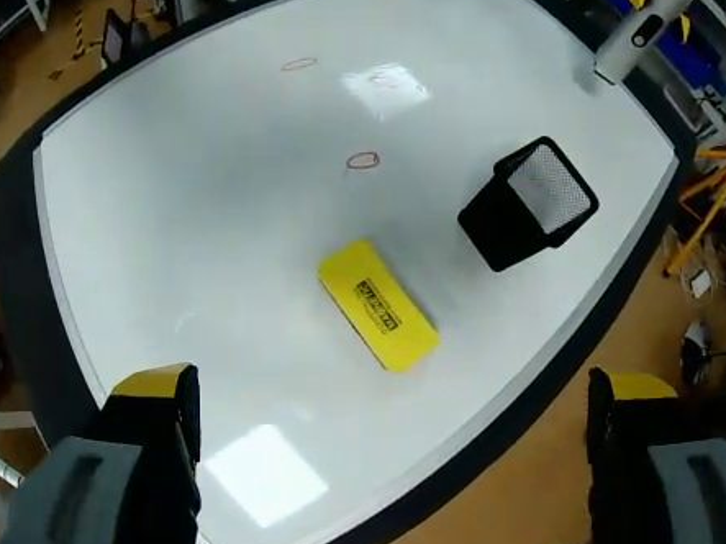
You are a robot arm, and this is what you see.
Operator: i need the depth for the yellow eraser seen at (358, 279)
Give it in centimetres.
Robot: 27.3 centimetres
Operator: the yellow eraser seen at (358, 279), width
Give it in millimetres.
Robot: 47 millimetres
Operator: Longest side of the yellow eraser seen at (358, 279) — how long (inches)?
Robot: 4.2 inches
